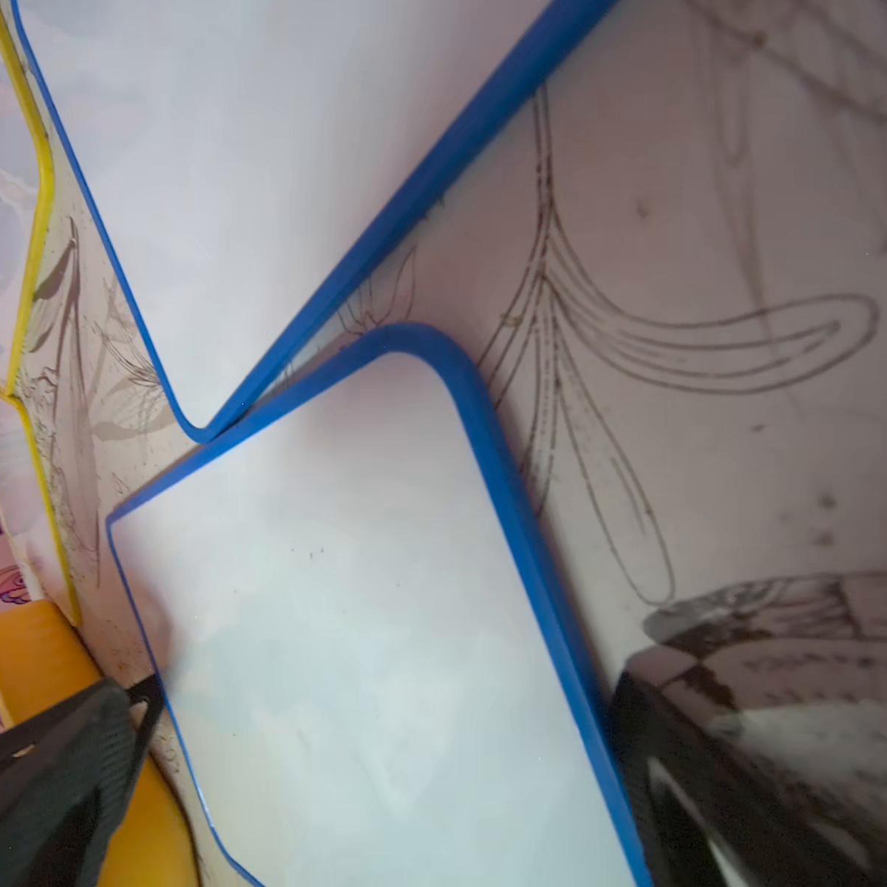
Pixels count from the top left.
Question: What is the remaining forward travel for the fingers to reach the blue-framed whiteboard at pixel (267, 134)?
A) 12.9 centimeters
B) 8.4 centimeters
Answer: B

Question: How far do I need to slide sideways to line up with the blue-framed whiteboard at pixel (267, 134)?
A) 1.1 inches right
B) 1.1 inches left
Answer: B

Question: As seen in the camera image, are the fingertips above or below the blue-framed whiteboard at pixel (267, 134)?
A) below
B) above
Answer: A

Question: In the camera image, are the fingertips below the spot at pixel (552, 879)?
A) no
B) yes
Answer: A

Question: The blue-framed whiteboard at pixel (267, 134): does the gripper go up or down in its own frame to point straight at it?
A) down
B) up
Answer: B

